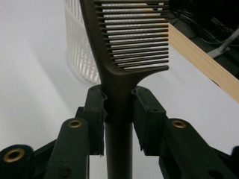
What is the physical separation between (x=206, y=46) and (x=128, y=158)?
1.659 metres

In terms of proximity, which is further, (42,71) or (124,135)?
(42,71)

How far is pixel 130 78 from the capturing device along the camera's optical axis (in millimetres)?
82

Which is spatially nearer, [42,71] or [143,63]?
[143,63]

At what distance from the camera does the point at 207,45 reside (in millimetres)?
1529

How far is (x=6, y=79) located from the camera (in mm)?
217

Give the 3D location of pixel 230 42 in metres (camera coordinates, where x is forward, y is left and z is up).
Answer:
(1.398, -0.895, 0.386)

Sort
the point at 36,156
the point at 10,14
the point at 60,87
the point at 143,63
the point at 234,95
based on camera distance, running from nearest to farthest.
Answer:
1. the point at 36,156
2. the point at 143,63
3. the point at 60,87
4. the point at 10,14
5. the point at 234,95

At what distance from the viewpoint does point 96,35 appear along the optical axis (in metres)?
0.074

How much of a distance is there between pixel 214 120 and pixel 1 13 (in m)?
0.418

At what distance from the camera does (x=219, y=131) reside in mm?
259

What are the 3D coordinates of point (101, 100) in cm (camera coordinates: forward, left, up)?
(7.9, 0.9, -0.6)

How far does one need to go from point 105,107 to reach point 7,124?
165 millimetres

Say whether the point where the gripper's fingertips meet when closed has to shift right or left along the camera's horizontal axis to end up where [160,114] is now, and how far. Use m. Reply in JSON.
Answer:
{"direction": "right", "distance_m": 0.019}

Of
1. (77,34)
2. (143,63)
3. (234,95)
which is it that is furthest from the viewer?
(234,95)

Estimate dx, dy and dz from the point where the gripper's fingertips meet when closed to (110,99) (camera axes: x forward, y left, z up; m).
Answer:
(-0.026, 0.003, 0.001)

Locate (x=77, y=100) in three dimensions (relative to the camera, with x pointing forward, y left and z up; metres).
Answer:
(0.227, 0.060, -0.016)

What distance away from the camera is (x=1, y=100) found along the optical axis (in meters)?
0.199

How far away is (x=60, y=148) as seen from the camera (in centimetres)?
5.3

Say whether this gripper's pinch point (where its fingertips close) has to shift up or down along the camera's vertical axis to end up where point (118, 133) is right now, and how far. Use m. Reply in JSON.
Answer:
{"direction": "down", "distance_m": 0.019}

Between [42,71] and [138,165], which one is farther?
[42,71]

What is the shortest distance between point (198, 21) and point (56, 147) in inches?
69.36

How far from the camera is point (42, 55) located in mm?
255

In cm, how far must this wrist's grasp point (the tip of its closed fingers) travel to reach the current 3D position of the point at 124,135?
2.9

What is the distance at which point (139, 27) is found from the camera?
7.9 centimetres

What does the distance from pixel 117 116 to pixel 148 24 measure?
49mm

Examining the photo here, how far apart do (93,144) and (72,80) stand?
7.38 inches
